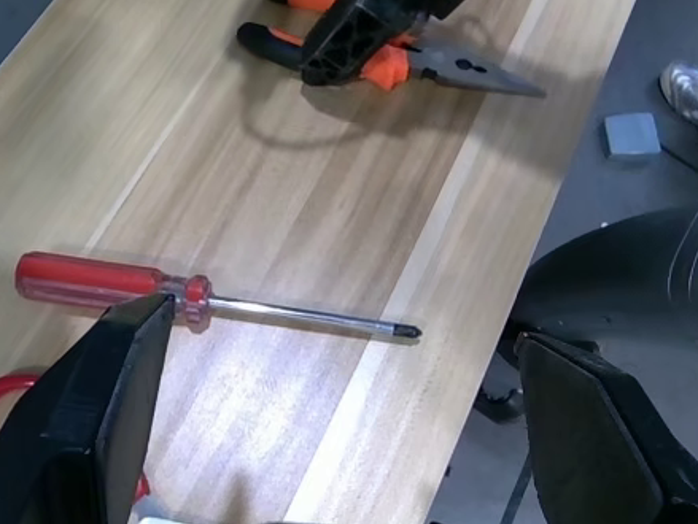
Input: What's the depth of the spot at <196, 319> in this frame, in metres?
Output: The spot at <196, 319> sits about 0.278 m away.
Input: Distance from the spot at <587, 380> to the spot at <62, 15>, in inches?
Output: That's roughly 13.8 in.
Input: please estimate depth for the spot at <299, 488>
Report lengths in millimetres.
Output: The spot at <299, 488> sits about 260 mm away.
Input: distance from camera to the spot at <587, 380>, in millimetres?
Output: Close to 103 mm.
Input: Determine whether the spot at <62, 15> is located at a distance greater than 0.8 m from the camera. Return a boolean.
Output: false
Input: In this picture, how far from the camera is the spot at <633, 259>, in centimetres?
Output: Maybe 43.7 cm.
